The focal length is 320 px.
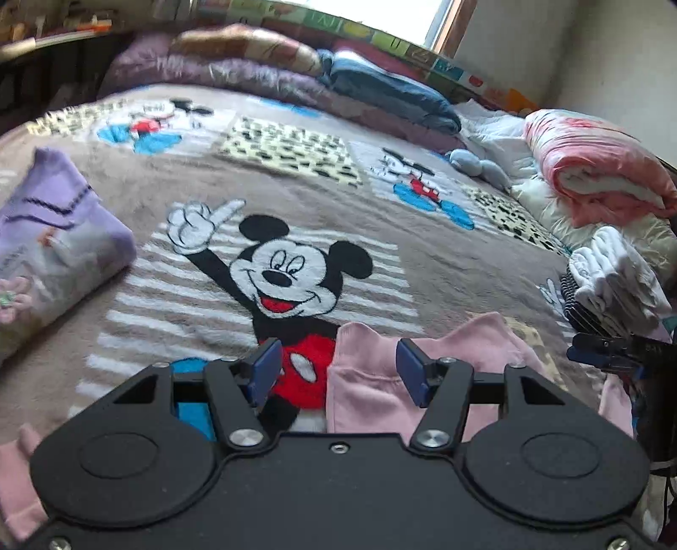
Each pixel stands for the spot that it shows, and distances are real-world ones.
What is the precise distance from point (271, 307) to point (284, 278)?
43 mm

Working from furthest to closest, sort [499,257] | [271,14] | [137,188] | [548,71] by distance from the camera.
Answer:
[548,71]
[271,14]
[499,257]
[137,188]

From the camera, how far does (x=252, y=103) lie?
2.657 ft

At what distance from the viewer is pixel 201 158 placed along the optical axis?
0.448m

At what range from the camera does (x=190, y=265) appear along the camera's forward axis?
0.905 ft

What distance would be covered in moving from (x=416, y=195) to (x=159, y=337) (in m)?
0.533

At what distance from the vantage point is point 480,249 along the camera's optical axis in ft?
1.698

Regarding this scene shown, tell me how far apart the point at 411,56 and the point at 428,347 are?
1519 millimetres

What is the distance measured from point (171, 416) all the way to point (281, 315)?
8.15 inches

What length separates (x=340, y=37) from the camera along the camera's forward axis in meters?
1.158

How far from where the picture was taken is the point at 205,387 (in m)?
0.081

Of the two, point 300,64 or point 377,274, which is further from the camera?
point 300,64

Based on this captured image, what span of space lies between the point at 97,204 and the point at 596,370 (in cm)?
70.3

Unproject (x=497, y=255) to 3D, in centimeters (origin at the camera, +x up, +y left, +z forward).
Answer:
(2.9, -28.7, 52.6)

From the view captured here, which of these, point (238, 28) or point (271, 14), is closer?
point (238, 28)

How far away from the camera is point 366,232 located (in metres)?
0.424

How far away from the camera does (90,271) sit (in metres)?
0.199

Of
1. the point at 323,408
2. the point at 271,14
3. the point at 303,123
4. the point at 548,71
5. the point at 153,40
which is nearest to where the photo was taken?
the point at 323,408

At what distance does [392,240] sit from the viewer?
0.430 metres

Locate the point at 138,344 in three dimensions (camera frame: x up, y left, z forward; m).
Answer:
(-0.055, 0.151, 0.195)

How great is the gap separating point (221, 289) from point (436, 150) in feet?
3.388

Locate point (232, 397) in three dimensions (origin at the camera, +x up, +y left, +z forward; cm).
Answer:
(-3.3, 2.8, 7.4)

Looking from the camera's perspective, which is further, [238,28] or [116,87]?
[238,28]
